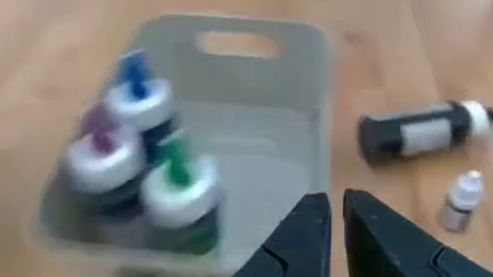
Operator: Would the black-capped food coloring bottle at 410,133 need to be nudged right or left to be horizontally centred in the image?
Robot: left
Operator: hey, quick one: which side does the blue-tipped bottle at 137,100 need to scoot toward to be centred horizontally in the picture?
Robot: right
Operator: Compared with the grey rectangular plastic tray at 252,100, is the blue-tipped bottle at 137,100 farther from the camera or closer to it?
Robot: closer
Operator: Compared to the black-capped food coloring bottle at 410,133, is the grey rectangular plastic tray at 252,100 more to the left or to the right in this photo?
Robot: left
